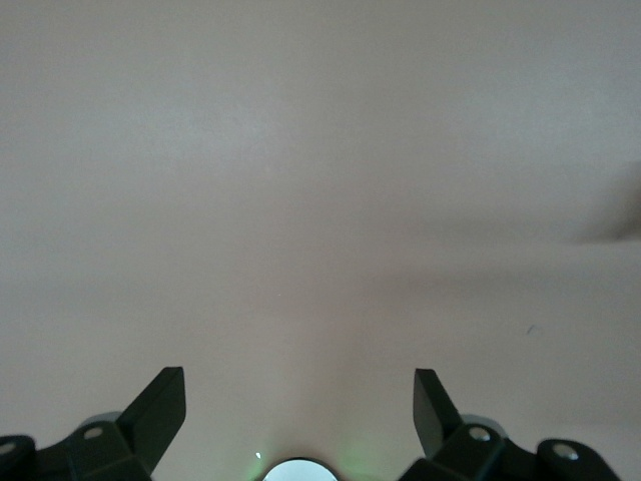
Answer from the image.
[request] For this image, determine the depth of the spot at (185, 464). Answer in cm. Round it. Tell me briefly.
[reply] About 71 cm from the camera.
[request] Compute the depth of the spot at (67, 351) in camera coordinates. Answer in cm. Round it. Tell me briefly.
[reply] Looks like 67 cm.
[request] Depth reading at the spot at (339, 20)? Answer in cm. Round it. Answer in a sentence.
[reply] That's 55 cm.
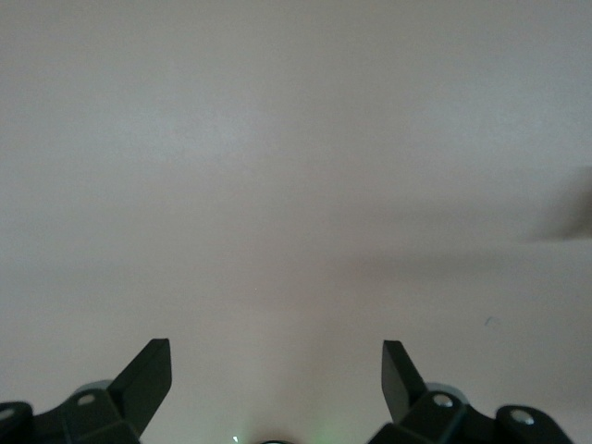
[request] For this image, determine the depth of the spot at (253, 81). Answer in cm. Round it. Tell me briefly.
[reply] About 57 cm from the camera.
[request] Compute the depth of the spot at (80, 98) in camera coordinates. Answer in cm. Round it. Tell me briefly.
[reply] Looks like 59 cm.
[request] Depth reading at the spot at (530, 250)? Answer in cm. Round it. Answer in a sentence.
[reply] That's 61 cm.
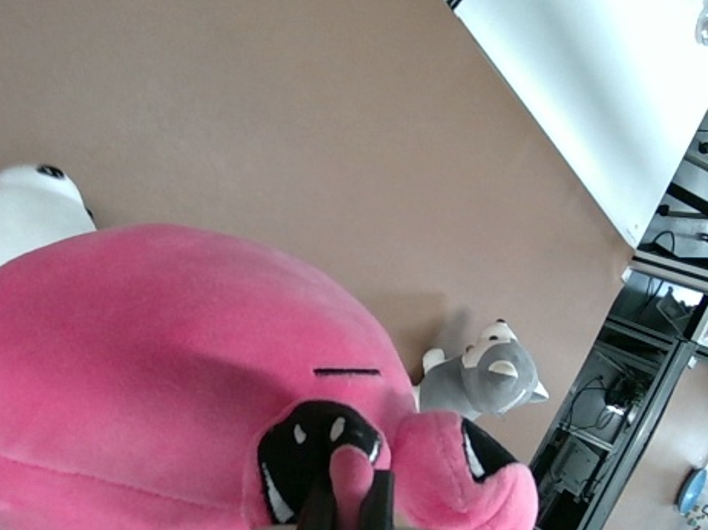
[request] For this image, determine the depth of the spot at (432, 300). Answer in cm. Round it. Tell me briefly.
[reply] About 89 cm from the camera.
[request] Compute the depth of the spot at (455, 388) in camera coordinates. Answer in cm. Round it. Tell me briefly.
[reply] Looks like 86 cm.
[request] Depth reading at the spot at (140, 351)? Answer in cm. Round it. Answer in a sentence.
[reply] That's 18 cm.
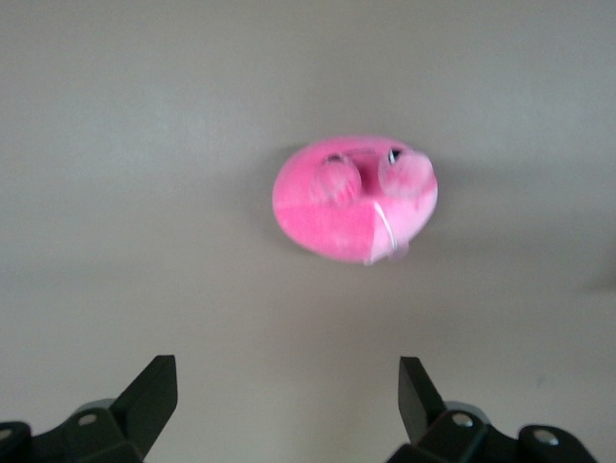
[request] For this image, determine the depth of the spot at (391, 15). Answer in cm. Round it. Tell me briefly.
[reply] About 48 cm from the camera.
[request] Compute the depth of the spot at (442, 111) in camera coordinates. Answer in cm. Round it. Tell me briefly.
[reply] Looks like 50 cm.
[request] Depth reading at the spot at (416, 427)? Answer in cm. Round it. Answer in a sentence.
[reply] That's 12 cm.
